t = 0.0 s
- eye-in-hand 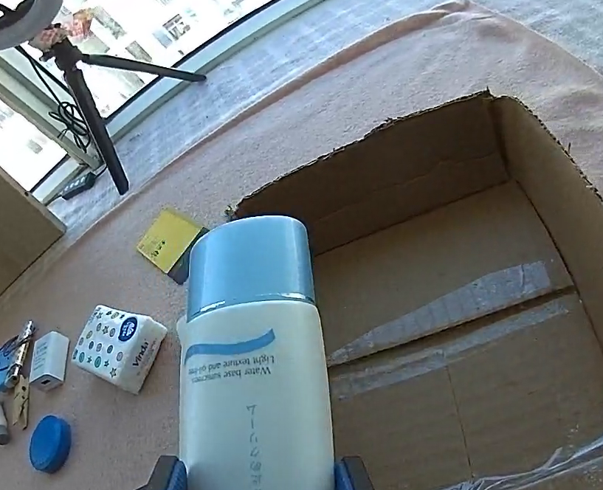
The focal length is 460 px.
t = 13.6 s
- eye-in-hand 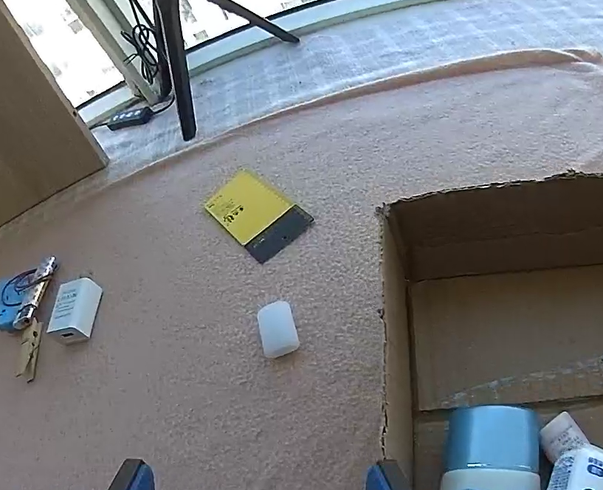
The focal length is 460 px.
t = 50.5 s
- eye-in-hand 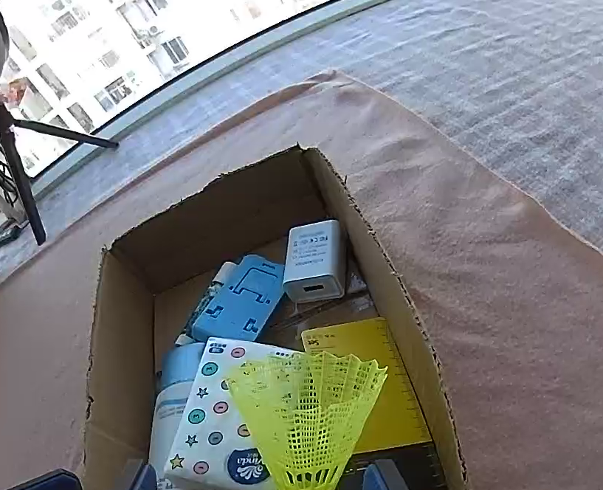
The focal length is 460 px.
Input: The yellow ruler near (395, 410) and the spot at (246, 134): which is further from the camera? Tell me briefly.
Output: That would be the spot at (246, 134).
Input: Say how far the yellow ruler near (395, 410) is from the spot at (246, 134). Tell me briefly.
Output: 35.9 cm
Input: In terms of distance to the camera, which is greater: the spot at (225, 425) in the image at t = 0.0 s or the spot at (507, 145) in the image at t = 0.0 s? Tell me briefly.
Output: The spot at (507, 145) in the image at t = 0.0 s.
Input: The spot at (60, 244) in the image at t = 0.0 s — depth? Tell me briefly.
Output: Around 51.9 cm.
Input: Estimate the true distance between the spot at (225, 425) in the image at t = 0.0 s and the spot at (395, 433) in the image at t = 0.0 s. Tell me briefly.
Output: ~11.7 cm
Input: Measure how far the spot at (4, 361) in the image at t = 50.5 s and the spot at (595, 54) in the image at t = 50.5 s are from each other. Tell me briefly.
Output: I'd say 71.3 cm.
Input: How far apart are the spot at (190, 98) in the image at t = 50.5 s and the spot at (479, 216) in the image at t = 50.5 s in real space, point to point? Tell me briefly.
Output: My estimate is 49.6 cm.
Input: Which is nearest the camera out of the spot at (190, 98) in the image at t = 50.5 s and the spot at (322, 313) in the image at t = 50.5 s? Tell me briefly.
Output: Going with the spot at (322, 313) in the image at t = 50.5 s.
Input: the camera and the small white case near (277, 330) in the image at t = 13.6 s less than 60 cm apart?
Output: yep
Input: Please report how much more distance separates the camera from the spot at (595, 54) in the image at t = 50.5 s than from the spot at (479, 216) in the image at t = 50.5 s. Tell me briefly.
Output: 10.8 cm farther.
